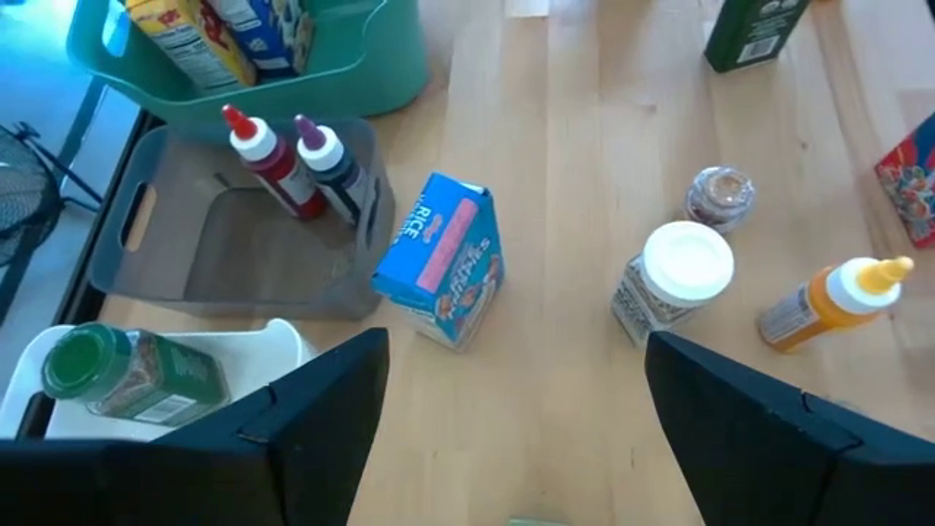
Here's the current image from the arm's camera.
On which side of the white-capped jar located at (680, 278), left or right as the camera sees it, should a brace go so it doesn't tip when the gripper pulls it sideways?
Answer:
left
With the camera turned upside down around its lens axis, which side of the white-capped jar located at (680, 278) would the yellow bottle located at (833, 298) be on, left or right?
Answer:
left
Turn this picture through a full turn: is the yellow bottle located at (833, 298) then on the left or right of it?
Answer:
right
